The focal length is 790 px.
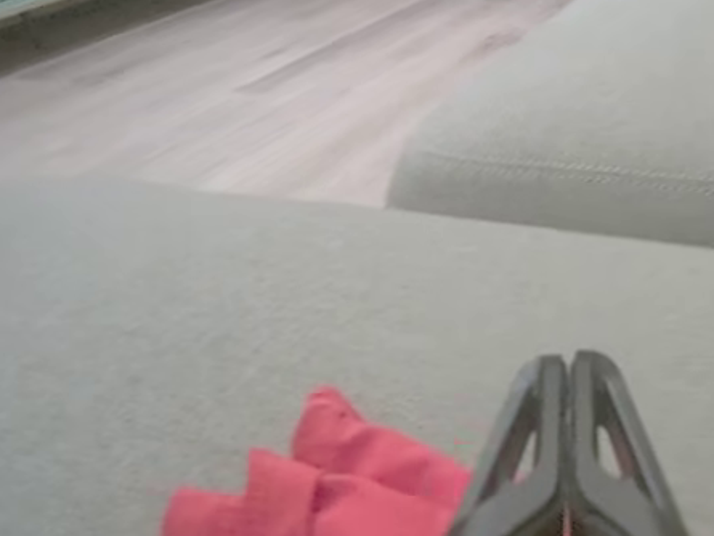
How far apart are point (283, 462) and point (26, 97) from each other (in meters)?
2.191

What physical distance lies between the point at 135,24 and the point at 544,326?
2680 mm

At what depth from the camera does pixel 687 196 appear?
48.9cm

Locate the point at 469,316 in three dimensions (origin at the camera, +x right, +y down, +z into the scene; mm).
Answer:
(44, 19, 315)

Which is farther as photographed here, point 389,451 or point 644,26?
point 644,26

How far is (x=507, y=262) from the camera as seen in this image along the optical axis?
35.9 centimetres

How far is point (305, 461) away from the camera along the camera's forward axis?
7.77 inches

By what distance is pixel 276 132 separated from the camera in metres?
1.679

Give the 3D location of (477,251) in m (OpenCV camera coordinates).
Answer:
(0.056, -0.008, 0.376)

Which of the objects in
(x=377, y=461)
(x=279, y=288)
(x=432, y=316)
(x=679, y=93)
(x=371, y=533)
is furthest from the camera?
(x=679, y=93)

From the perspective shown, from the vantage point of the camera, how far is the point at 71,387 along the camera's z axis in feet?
1.064

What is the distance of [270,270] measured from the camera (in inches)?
15.21

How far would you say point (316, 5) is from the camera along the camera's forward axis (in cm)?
266.4

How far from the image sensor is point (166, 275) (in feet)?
1.314

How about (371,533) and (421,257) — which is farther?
(421,257)

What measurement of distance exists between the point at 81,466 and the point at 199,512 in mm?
102

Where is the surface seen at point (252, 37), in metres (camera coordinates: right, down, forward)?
(-0.278, -0.648, 2.417)

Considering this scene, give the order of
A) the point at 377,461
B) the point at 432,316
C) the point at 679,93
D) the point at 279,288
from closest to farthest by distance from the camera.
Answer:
the point at 377,461
the point at 432,316
the point at 279,288
the point at 679,93

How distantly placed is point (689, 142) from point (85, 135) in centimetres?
156.5

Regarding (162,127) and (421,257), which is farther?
(162,127)

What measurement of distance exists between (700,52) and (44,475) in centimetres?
53.6

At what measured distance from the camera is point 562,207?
1.753 feet

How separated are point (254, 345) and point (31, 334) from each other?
10.4cm
